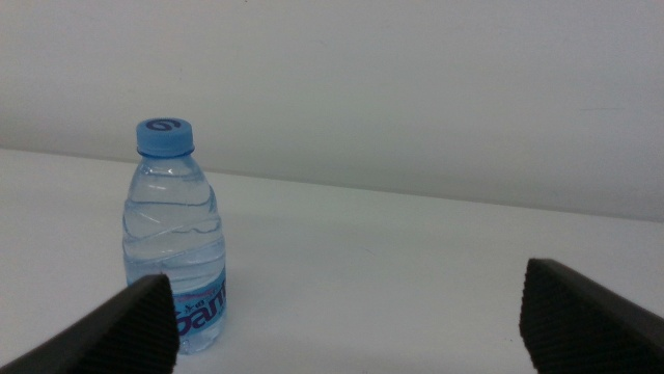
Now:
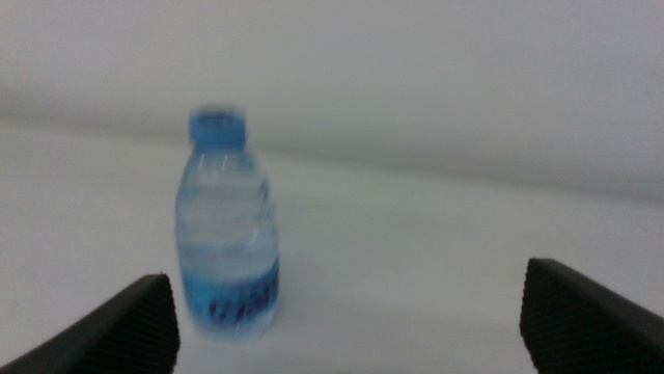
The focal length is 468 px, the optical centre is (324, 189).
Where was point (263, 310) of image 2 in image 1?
[209, 320]
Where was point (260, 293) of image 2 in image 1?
[206, 305]
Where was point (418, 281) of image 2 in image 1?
[363, 292]
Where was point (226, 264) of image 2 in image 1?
[173, 274]
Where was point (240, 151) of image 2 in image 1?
[187, 163]
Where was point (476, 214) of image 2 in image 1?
[419, 229]
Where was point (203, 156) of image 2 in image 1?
[150, 168]
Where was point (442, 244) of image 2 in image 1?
[387, 257]
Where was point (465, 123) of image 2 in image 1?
[409, 144]
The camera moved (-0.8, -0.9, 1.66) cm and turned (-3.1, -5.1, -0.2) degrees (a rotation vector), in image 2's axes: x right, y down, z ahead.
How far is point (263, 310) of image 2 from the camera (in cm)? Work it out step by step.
Same point in image 1: (209, 320)
Lens distortion: small
Without the rotation = (209, 320) rotated by (3.1, 5.1, 0.2) degrees = (253, 291)
Parallax in y = 291 - 310 = -19 px
Pixels from centre = 291 - 189 = 102 px
Depth = (focal length * move down - pixels from centre * move ahead) / parallax = (468 * (-0.9) - 102 * 1.66) / (-19) = (-421.2 - 169.32) / (-19) = -590.52 / (-19) = 31.1 cm
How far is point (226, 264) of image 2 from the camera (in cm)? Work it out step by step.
Same point in image 1: (173, 274)
Lens distortion: small
Without the rotation = (173, 274) rotated by (3.1, 5.1, 0.2) degrees = (219, 246)
Parallax in y = 246 - 264 = -18 px
Pixels from centre = 246 - 189 = 57 px
Depth = (focal length * move down - pixels from centre * move ahead) / parallax = (468 * (-0.9) - 57 * 1.66) / (-18) = (-421.2 - 94.62) / (-18) = -515.82 / (-18) = 28.7 cm
